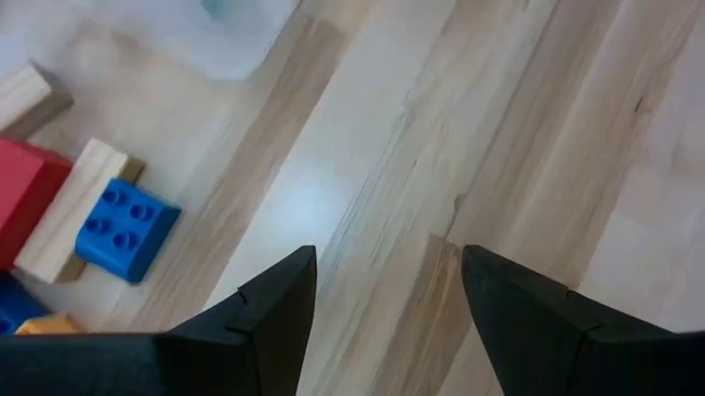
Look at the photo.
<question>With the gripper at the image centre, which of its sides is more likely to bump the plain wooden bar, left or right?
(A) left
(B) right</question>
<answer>A</answer>
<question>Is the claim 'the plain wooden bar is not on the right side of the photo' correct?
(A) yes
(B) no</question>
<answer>A</answer>
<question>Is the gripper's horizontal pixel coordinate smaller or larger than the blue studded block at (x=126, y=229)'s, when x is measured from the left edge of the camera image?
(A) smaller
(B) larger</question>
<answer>B</answer>
